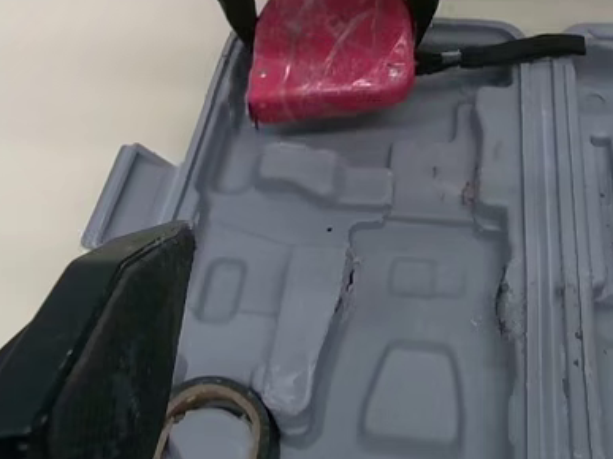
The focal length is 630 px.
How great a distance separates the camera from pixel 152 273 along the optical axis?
0.083 metres

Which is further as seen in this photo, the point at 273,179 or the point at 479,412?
the point at 273,179

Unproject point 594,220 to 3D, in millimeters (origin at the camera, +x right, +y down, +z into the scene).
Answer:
(92, -2, 192)

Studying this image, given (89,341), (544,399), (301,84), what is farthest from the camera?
(301,84)

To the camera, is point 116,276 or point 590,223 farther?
point 590,223

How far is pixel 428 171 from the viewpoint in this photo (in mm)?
222

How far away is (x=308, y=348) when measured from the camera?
188 millimetres

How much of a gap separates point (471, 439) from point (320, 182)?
0.320 ft

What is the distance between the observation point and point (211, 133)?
235 mm

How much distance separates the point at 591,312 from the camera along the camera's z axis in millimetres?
173

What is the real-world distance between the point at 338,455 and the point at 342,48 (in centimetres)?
13.1

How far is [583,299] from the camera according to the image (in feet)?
0.574

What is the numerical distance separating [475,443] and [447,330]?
1.34 inches

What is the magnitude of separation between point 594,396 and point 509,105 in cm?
10.8

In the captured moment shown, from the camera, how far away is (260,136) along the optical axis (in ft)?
0.799

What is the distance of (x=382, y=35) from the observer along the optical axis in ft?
0.696

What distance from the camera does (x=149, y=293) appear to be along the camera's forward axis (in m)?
0.081

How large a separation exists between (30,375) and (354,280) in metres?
0.149

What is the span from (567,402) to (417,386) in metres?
0.042

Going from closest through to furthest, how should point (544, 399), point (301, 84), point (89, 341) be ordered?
point (89, 341)
point (544, 399)
point (301, 84)

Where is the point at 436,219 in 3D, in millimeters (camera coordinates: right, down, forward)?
(45, -3, 212)

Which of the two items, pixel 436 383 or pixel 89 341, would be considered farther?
pixel 436 383

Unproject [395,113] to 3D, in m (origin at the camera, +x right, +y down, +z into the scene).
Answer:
(0.035, -0.045, 0.239)
